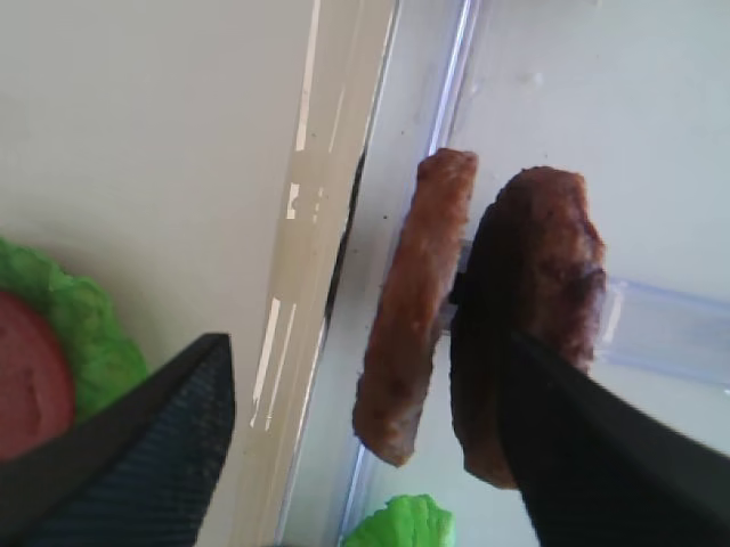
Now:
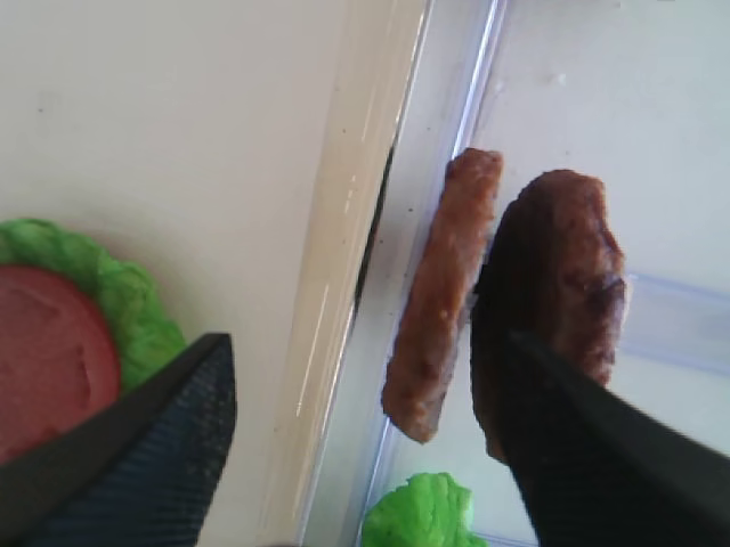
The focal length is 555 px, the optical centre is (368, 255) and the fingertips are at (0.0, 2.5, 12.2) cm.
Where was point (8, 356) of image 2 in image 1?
out of view
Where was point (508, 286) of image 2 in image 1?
[489, 292]
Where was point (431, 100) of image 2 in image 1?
[403, 104]
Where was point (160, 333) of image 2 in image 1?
[116, 352]
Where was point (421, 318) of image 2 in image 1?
[391, 330]
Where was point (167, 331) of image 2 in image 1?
[124, 349]
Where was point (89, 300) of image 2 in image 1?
[40, 318]
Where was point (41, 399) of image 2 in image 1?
out of view
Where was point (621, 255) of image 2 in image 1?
[602, 246]
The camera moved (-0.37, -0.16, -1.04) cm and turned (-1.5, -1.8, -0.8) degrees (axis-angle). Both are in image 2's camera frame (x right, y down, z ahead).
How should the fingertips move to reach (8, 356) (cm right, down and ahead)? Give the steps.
Match in image 1: out of view, so can't triangulate
Depth ≈ 19.8 cm
Right of the camera = (x - centre x) · depth / focal length = (8 - 368) · 19.8 / 555 = -12.8 cm
Down from the camera = (y - centre y) · depth / focal length = (356 - 255) · 19.8 / 555 = 3.6 cm
From the fingertips = (right, down, depth) - fingertips = (-12.8, 3.6, 19.8) - (0.0, 2.5, 12.2) = (-12.8, 1.1, 7.6) cm
If I closed now, would that point be between the fingertips? no
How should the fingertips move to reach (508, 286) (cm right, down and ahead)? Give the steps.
Match in image 1: (489, 292)
Lens distortion: small
With the camera's turn undone = (489, 292) rotated by (1.5, 1.8, 0.8) degrees = (507, 279)
Shift in y = 279 - 286 = -7 px, too small to triangulate
Depth ≈ 17.9 cm
Right of the camera = (x - centre x) · depth / focal length = (508 - 368) · 17.9 / 555 = 4.5 cm
Down from the camera = (y - centre y) · depth / focal length = (286 - 255) · 17.9 / 555 = 1.0 cm
From the fingertips = (right, down, depth) - fingertips = (4.5, 1.0, 17.9) - (0.0, 2.5, 12.2) = (4.5, -1.5, 5.7) cm
If I closed now, would that point be between the fingertips? no
